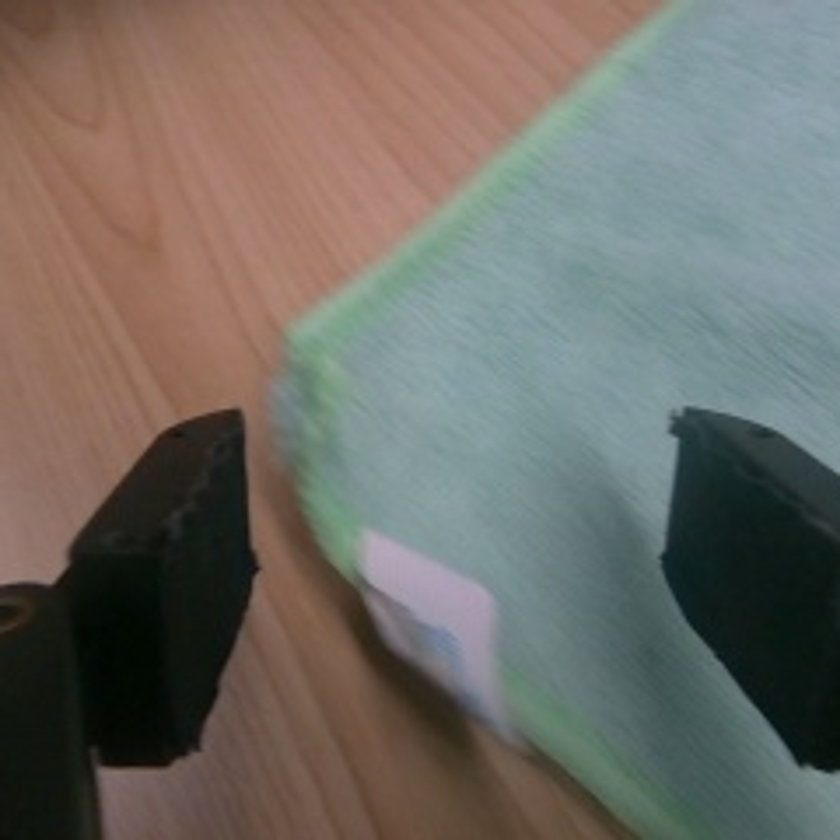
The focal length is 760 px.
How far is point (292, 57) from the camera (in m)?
0.179
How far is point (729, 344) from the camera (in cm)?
13.6
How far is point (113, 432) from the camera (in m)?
0.144
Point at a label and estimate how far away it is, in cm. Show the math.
Pixel: (435, 610)
Opposite edges: (418, 666), (482, 587)
Size in pixels = √((482 − 418)² + (666 − 587)²) = 102 px
True size ≈ 1.6 cm
Depth = focal length × true size ÷ size in pixels = 760 × 1.6 ÷ 102 = 11.9 cm
